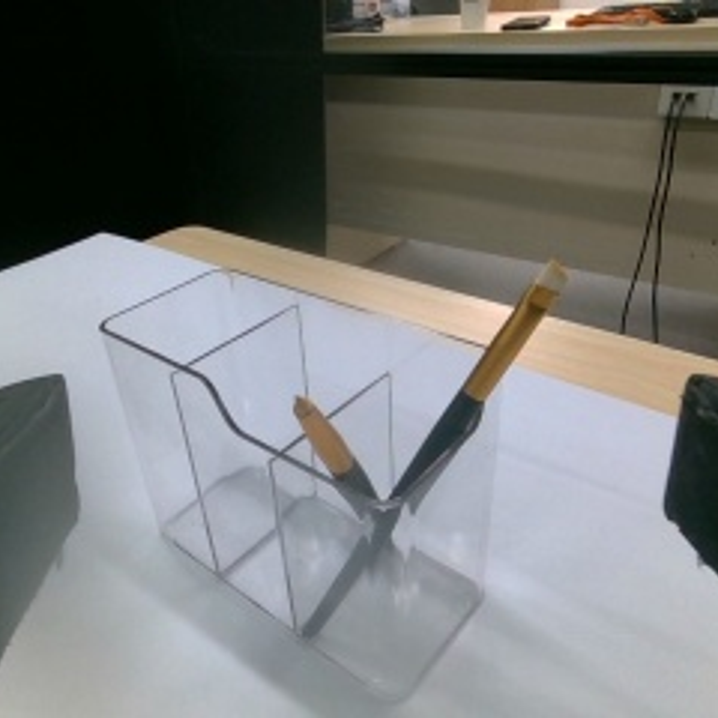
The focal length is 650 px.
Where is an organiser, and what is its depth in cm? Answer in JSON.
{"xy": [360, 563], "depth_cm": 17.7}
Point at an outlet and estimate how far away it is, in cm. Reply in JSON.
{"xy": [698, 106], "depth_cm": 114.8}
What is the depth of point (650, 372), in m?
0.382
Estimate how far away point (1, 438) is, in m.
0.065
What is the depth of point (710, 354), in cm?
142.5
